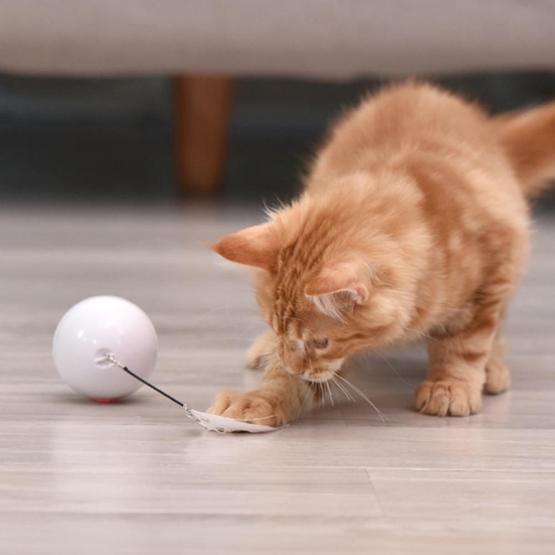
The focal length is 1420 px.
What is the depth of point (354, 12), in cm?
124.1
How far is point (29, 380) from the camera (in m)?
0.775
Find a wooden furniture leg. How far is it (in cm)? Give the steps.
Location: (201, 130)
Opposite edges: (199, 193), (203, 76)
Size in pixels = sqrt((203 - 199)^2 + (193 - 76)^2) = 117 px
Physical size ≈ 12.5 cm
Depth = focal length * physical size / size in pixels = 1420 * 12.5 / 117 = 151.7 cm
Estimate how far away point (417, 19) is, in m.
1.244
